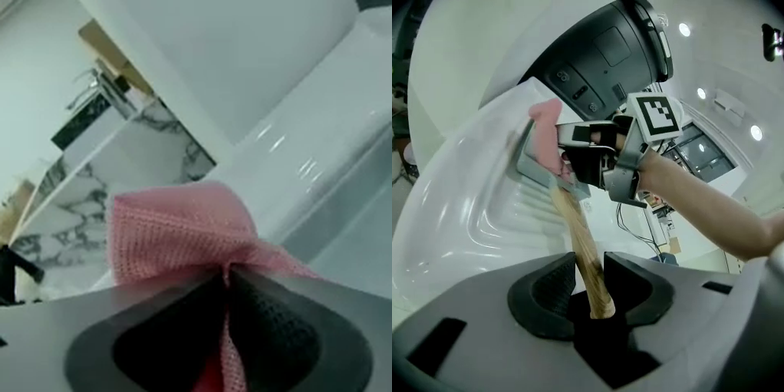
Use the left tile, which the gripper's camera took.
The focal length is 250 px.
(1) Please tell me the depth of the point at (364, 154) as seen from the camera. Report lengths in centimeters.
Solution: 13.9 centimeters
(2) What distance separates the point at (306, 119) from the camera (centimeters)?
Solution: 16.9 centimeters
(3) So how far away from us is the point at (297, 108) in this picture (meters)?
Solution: 0.178 meters
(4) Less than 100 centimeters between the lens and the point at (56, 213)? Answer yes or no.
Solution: Yes
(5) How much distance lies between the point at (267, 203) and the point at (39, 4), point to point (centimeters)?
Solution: 415.5 centimeters
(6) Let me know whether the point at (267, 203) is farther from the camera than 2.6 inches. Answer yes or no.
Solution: Yes
